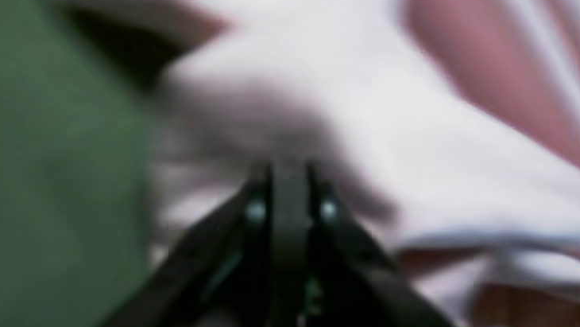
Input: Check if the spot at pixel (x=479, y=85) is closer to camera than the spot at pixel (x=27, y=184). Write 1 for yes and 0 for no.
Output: 0
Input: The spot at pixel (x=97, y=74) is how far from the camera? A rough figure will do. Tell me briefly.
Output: Approximately 0.14 meters.
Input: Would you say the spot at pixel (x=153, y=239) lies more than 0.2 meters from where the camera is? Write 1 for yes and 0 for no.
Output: 0
